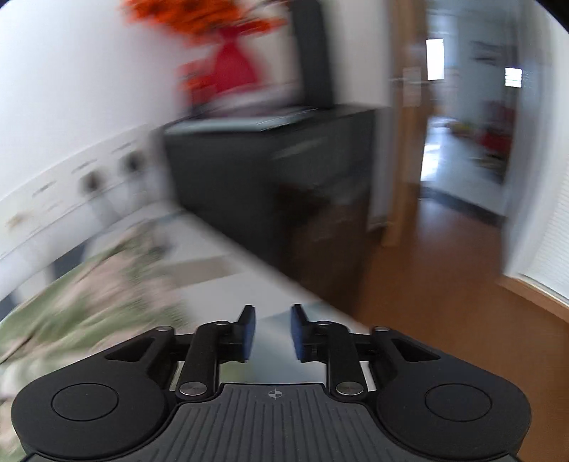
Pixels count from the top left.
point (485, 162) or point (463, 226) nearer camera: Point (463, 226).
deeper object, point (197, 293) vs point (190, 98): Point (190, 98).
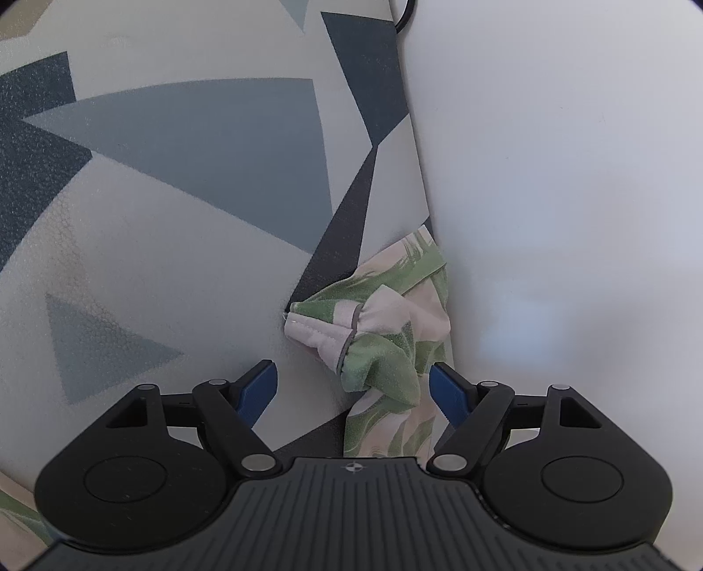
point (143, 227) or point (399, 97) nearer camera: Point (143, 227).
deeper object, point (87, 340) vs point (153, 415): Point (87, 340).
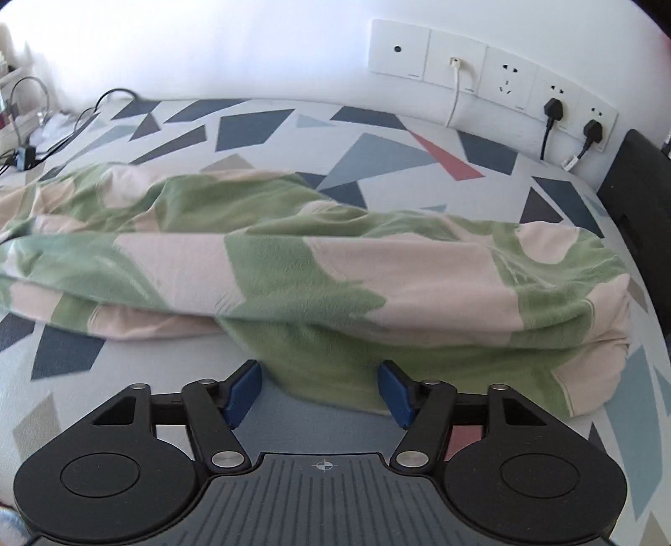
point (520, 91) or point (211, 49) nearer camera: Point (520, 91).
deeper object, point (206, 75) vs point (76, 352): Point (206, 75).
